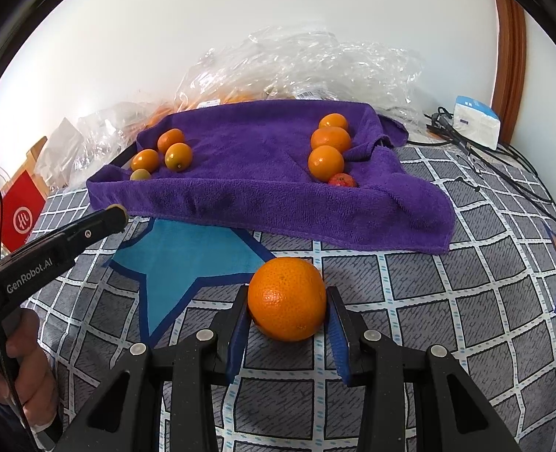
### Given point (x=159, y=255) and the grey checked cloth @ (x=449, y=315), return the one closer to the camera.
Should be the grey checked cloth @ (x=449, y=315).

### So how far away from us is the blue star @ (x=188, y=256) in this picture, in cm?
The camera is 15.8 centimetres from the blue star @ (x=188, y=256).

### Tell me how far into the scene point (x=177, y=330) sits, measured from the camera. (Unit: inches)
Point (x=177, y=330) sits about 4.6 inches away.

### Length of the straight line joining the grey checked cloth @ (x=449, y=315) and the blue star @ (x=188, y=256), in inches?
I get 7.1 inches.

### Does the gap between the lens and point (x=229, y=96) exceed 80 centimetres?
no

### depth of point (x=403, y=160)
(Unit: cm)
The camera is 21.2 centimetres from point (x=403, y=160).

